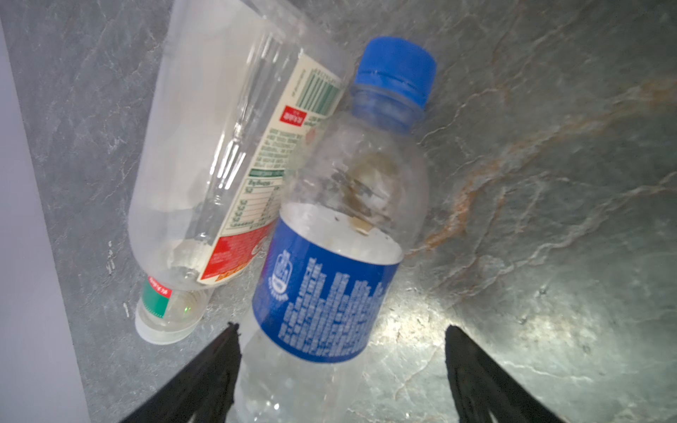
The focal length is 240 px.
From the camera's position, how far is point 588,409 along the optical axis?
0.102 m

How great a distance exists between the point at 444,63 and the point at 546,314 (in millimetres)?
116

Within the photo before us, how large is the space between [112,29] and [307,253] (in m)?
0.292

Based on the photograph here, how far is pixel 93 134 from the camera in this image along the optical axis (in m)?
0.249

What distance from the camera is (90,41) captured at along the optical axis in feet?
0.769

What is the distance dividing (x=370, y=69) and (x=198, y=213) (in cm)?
9.0

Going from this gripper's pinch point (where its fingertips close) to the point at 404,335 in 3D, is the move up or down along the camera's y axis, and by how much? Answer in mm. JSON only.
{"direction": "down", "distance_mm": 18}

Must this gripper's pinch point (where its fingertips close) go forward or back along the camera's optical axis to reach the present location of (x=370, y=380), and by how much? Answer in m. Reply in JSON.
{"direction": "forward", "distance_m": 0.049}

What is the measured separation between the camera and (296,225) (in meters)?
0.088

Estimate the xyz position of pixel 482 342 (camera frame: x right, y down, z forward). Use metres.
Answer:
(0.069, 0.063, 0.116)

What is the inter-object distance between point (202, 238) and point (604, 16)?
7.09 inches

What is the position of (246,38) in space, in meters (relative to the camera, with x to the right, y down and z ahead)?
(-0.031, -0.050, 0.076)

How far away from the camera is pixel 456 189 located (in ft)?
0.374

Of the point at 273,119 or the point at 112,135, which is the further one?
the point at 112,135

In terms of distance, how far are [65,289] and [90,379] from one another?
0.380 ft

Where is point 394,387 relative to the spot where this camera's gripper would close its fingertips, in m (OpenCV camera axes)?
(0.031, 0.049, 0.043)

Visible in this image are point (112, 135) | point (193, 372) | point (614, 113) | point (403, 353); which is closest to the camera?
point (193, 372)

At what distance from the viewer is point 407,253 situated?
0.416 feet

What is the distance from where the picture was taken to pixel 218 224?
10.4 cm

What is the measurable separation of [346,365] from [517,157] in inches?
4.33

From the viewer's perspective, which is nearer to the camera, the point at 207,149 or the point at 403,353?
the point at 207,149

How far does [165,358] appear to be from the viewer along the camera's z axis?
23.4 cm

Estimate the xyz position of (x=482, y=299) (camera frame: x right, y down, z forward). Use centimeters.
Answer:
(6.7, 4.3, 11.4)

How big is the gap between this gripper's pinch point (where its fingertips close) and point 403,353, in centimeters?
5.9

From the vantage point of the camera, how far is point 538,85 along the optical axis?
0.322 feet

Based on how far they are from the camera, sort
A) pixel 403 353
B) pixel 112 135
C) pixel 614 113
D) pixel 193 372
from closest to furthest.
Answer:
pixel 193 372 < pixel 614 113 < pixel 403 353 < pixel 112 135

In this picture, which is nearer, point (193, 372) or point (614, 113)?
point (193, 372)
